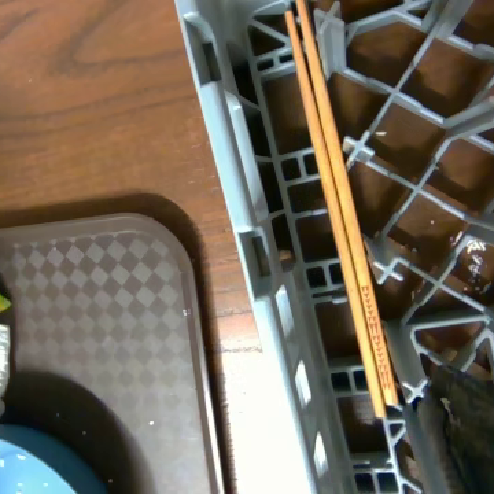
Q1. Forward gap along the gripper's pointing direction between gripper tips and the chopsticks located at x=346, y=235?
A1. 15.9 cm

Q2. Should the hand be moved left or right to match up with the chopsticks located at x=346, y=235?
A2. right

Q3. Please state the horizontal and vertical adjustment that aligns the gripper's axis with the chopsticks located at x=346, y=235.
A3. 8.3 cm right / 2.8 cm down

